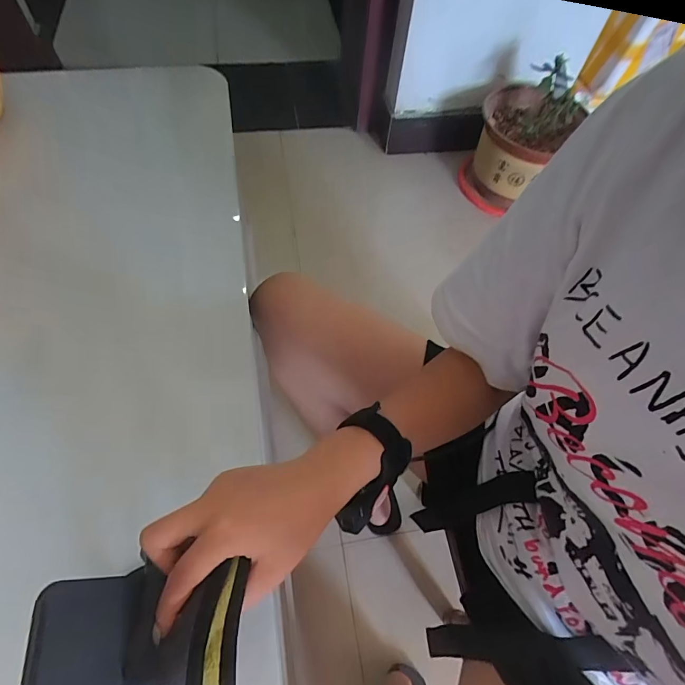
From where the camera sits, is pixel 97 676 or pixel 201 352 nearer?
pixel 97 676

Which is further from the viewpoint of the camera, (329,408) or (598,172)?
(329,408)

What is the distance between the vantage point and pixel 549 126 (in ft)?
3.733

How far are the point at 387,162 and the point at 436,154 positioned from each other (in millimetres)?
167

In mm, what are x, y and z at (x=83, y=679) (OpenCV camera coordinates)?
(-132, 172, 213)

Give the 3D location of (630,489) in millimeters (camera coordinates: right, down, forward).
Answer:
(171, 87, 248)

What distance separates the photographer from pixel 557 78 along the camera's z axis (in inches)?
40.69

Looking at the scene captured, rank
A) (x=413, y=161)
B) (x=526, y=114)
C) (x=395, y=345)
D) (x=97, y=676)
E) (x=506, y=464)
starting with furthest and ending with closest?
1. (x=413, y=161)
2. (x=526, y=114)
3. (x=395, y=345)
4. (x=506, y=464)
5. (x=97, y=676)

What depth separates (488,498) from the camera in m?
0.442

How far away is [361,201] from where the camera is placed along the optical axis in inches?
57.05

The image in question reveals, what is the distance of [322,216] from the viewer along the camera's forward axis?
1483 millimetres

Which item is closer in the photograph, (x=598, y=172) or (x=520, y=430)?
(x=598, y=172)

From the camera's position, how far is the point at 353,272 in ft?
5.309

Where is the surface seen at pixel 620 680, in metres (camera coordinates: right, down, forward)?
(0.232, 0.282, 0.349)

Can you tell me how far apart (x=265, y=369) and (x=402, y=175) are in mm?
994

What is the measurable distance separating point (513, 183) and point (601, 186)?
104.5 centimetres

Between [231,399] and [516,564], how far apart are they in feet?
1.374

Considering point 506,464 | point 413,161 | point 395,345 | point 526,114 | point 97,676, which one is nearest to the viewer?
point 97,676

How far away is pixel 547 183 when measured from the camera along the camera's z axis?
0.275 meters

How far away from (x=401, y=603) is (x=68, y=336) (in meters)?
0.679

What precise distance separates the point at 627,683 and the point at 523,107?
1.335 meters

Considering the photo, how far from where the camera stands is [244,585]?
0.254 metres

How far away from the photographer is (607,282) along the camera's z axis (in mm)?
244
